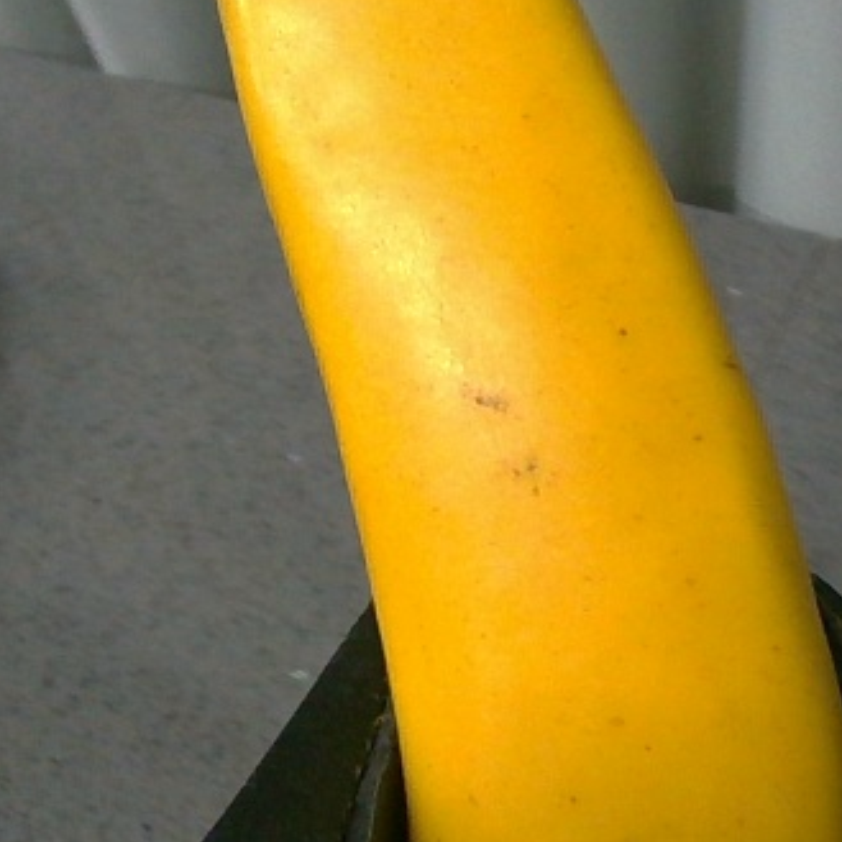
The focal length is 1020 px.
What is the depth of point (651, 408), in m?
0.07
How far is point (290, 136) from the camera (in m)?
0.08
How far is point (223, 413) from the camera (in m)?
0.44
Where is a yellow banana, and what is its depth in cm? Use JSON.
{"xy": [625, 743], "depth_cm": 6.5}
